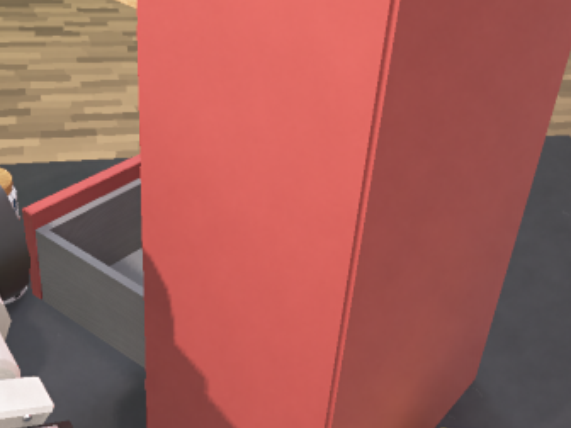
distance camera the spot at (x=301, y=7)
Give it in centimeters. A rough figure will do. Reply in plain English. The spot at (x=301, y=7) lies at roughly 44 centimeters from the camera.
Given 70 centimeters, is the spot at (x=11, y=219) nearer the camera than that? Yep
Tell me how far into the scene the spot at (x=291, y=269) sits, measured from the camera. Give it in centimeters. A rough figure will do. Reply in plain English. From the look of it, the spot at (x=291, y=269) is 53 centimeters from the camera.
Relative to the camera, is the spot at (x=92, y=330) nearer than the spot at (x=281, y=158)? Nope
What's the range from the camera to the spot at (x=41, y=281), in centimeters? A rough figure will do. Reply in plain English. The image puts the spot at (x=41, y=281) at a depth of 77 centimeters.
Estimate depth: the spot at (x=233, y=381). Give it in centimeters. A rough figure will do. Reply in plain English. The range from the camera to the spot at (x=233, y=381) is 62 centimeters.
